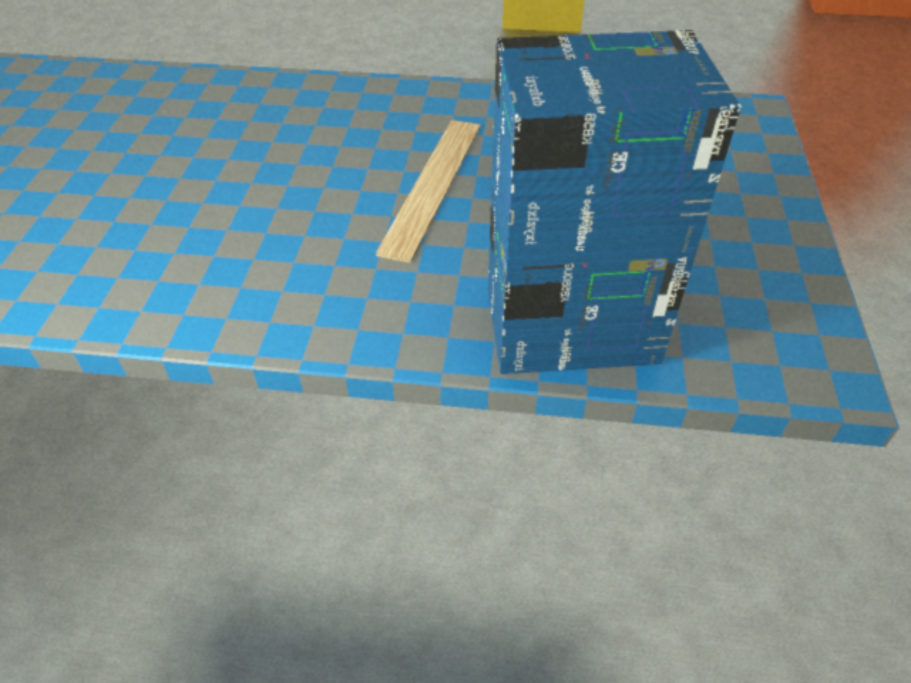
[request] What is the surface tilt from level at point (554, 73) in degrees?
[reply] roughly 0 degrees
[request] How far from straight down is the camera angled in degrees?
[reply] roughly 42 degrees
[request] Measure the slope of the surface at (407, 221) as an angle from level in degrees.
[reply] roughly 0 degrees
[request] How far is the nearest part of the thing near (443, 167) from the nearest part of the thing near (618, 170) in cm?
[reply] roughly 8 cm
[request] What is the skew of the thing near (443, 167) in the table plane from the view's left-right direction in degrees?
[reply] roughly 73 degrees
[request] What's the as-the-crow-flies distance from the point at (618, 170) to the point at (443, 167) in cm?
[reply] roughly 36 cm
